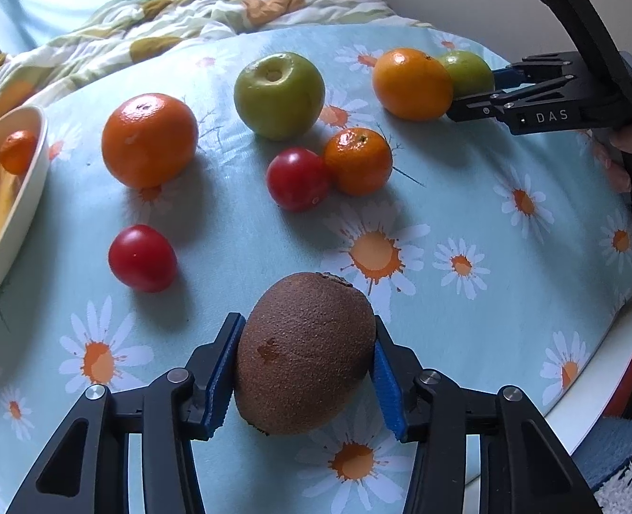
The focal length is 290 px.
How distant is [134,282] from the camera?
0.111 metres

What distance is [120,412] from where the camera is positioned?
0.060 metres

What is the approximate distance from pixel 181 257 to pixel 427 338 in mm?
128

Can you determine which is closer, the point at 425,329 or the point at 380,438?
the point at 380,438

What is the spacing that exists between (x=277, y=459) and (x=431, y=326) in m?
0.096

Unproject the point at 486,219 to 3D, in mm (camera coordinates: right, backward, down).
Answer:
(110, -164, -23)

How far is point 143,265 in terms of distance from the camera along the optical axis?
0.362 ft

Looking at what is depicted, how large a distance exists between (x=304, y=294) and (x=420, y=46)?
316 millimetres

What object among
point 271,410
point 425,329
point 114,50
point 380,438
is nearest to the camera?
point 271,410

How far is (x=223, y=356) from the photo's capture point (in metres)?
0.089

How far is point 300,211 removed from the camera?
0.151 meters

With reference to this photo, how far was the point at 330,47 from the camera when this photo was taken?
22.4 centimetres

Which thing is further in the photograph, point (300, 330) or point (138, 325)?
point (138, 325)

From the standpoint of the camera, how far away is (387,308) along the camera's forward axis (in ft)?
0.446

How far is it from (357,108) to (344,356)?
171mm

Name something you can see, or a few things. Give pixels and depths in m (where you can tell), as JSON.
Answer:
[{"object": "mandarin", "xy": [358, 160], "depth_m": 0.134}, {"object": "cream bowl", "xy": [23, 203]}, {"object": "small orange fruit", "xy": [17, 151]}, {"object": "daisy tablecloth", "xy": [473, 222], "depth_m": 0.161}, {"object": "brown kiwi", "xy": [305, 352], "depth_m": 0.089}]

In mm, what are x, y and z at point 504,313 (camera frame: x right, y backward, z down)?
(108, -140, 33)

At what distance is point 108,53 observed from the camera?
423 mm
